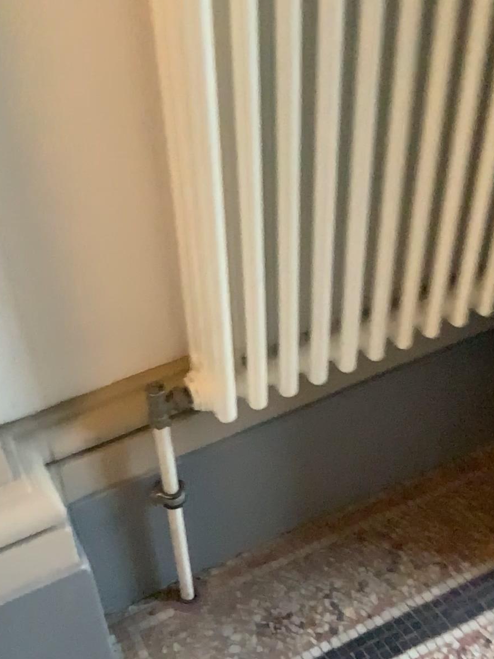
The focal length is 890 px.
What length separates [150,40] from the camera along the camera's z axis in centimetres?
90

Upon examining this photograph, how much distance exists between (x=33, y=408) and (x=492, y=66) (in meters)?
0.69

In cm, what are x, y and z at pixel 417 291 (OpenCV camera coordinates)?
(23, -5, 119)

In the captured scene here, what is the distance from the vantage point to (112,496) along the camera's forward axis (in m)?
1.26

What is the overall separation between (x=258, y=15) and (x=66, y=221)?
32 cm

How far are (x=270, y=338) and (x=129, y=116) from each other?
0.32 metres

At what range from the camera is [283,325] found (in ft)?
3.63

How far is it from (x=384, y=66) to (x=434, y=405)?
0.72 m

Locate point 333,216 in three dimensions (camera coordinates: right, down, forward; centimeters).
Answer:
(10, -13, 105)

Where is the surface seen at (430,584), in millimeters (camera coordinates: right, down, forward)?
(299, 416, 1436)

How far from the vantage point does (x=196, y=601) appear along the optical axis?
4.65ft

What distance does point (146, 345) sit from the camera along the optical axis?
1.18 metres

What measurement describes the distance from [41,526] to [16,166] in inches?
17.1

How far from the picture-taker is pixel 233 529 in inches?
56.7

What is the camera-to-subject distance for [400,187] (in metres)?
1.07

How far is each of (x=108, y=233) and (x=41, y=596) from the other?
484 mm

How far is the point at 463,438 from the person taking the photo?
1.62m

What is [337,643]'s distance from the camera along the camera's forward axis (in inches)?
53.3
